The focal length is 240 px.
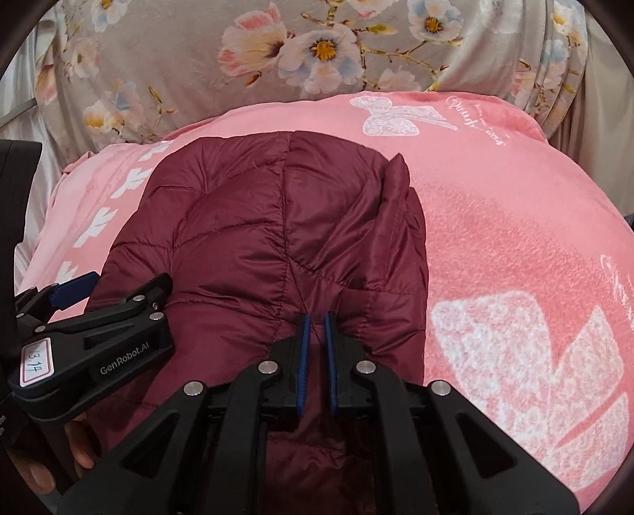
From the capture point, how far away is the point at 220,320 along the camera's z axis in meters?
0.112

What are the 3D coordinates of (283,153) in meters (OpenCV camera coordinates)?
(-0.022, -0.068, 0.149)

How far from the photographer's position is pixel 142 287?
0.116 m

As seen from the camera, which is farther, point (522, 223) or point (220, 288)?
point (522, 223)

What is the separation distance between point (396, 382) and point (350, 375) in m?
0.016

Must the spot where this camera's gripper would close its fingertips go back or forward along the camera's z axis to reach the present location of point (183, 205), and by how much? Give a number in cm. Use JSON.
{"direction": "forward", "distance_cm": 3.5}

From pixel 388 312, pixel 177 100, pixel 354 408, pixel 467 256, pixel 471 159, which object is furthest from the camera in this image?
pixel 177 100

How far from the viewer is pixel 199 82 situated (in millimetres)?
461

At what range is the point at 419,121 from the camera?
16.34 inches

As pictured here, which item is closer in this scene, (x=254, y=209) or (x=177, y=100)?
(x=254, y=209)

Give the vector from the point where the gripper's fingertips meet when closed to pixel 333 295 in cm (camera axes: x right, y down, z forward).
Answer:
(0.7, -1.7, -0.6)

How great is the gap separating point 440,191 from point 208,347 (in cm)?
27.5

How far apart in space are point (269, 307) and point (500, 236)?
0.227m

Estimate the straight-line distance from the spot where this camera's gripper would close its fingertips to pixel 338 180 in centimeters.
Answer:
8.2

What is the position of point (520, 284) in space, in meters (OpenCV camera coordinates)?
(0.175, 0.024, 0.154)

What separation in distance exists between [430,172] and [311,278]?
0.249 m

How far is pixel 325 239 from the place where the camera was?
129mm

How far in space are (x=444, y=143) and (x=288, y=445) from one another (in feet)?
1.453

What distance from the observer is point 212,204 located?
0.150m

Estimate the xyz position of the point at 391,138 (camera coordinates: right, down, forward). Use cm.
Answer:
(12.5, -19.7, 36.2)

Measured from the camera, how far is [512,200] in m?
0.231

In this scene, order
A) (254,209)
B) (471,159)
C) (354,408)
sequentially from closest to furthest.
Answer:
(354,408), (254,209), (471,159)

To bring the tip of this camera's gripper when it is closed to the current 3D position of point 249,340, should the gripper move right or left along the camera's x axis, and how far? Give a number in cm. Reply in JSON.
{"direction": "left", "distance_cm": 3.3}

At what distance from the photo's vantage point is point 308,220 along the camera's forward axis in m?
0.129

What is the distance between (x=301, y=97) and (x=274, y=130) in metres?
0.231

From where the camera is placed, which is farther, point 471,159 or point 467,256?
point 471,159

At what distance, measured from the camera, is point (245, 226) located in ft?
0.434
